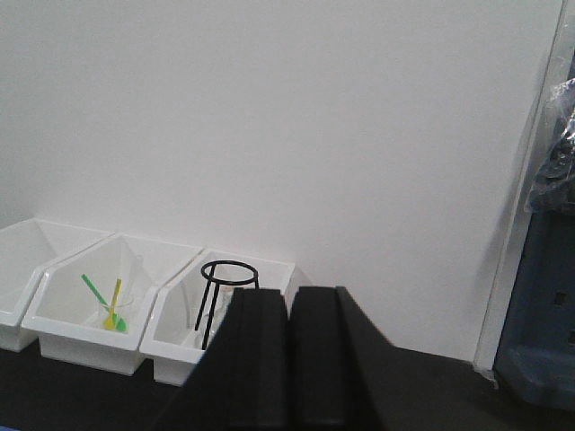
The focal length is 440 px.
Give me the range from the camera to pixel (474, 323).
0.709 m
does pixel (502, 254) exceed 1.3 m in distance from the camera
No
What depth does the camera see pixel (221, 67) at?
0.686 m
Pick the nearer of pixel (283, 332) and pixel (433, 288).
Pixel (283, 332)
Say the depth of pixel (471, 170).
0.664 m
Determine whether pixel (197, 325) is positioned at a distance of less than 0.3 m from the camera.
No
